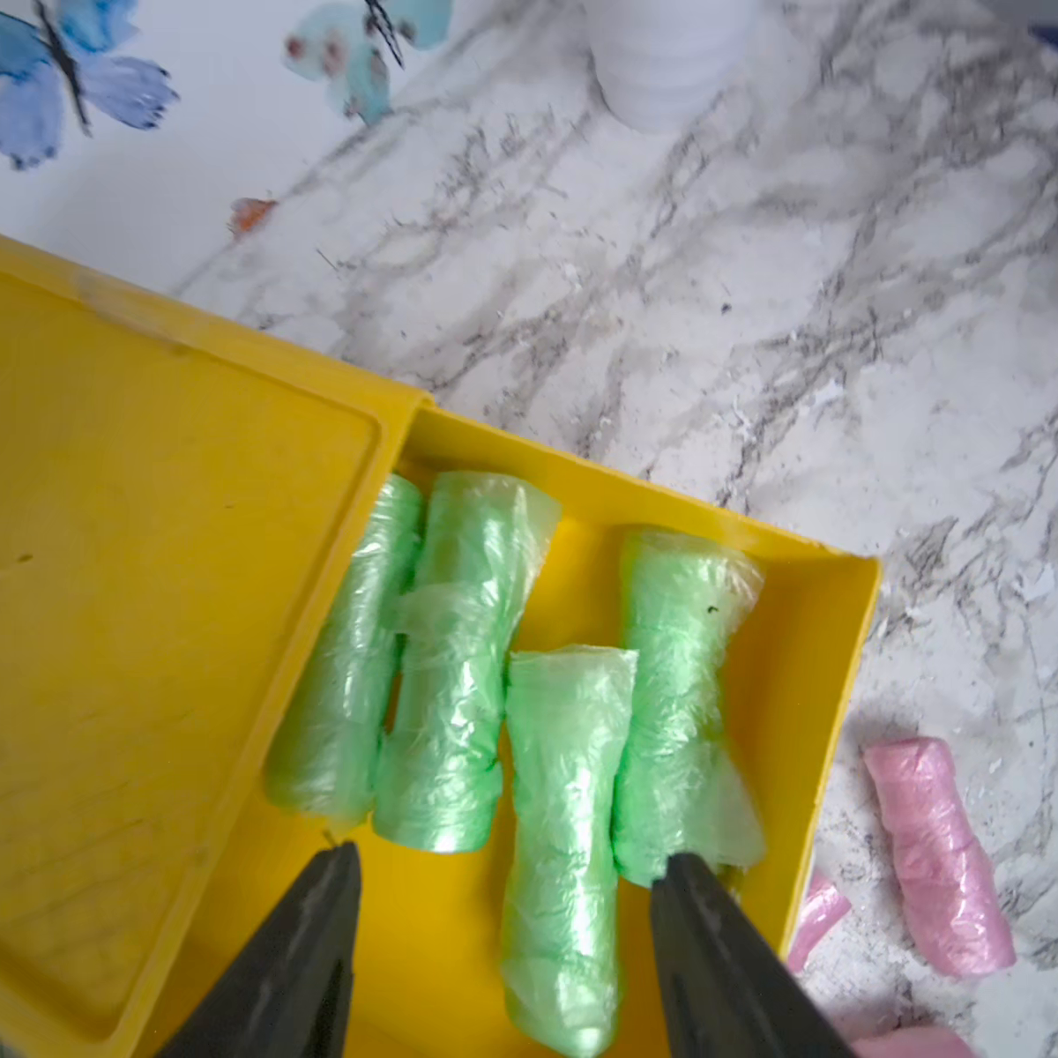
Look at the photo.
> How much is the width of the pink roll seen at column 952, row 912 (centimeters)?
4.5 cm.
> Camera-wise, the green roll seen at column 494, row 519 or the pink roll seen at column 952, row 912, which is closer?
The green roll.
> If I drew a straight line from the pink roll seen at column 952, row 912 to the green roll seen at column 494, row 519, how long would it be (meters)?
0.302 m.
